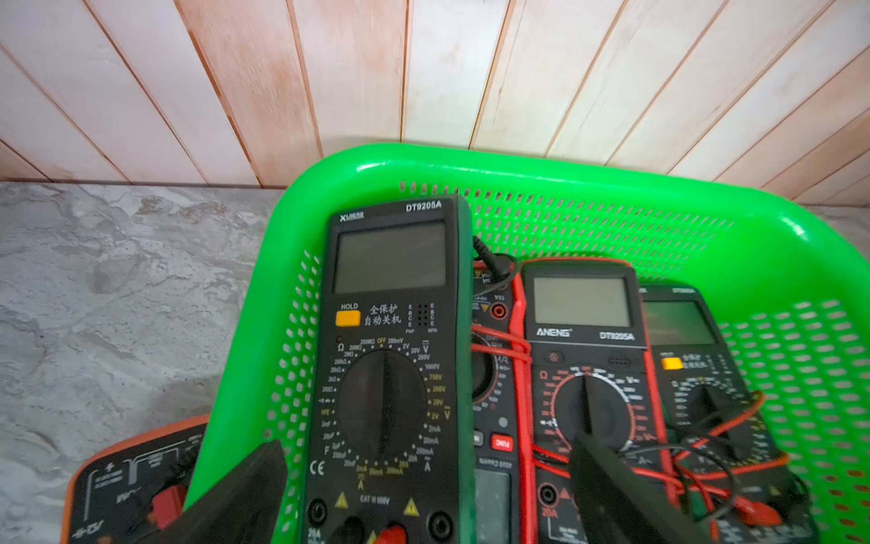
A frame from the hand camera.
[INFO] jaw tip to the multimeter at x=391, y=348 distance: 5.6 centimetres.
